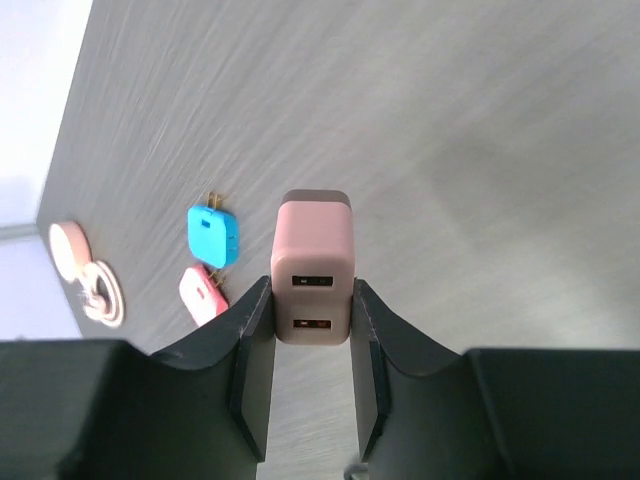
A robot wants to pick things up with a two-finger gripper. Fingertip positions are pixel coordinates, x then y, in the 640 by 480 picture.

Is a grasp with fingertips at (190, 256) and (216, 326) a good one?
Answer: Yes

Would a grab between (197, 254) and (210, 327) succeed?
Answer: Yes

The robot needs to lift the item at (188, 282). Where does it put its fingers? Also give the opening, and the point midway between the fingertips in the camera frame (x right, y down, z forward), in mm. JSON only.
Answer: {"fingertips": [[193, 257], [216, 323]], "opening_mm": 79, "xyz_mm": [-132, 57, 442]}

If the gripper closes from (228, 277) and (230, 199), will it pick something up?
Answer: Yes

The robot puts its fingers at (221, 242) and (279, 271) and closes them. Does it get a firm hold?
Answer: No

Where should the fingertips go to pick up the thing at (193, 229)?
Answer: [[202, 197], [232, 270]]

